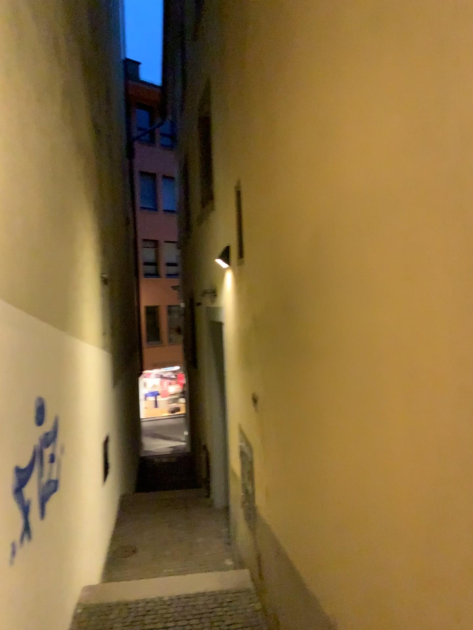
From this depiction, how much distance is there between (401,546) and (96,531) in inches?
141

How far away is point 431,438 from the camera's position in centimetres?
119

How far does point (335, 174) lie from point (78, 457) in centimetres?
288

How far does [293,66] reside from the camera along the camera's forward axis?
2.36m

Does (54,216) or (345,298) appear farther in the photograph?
(54,216)

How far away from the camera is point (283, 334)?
9.28ft

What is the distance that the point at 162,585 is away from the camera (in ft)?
13.4

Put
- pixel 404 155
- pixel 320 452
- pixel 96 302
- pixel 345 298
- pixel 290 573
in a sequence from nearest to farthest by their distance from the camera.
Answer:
1. pixel 404 155
2. pixel 345 298
3. pixel 320 452
4. pixel 290 573
5. pixel 96 302

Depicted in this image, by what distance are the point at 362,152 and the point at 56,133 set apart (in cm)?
230

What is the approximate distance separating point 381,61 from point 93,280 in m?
3.85

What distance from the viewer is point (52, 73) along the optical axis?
10.1 feet

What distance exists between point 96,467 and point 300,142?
3274 mm

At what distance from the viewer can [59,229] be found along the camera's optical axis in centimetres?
333

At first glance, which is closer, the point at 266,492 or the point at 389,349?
the point at 389,349

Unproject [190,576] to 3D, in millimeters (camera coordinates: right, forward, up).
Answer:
(-371, 4203, -2170)

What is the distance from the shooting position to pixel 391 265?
1.39 meters

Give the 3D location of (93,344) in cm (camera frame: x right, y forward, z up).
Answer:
(-126, 460, -32)

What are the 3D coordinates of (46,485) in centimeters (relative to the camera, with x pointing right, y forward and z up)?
(-101, 277, -95)

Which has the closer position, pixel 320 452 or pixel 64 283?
pixel 320 452

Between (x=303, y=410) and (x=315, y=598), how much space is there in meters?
0.77

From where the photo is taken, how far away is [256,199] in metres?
2.99

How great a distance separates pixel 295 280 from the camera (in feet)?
7.55

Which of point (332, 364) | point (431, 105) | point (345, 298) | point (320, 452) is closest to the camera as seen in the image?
point (431, 105)
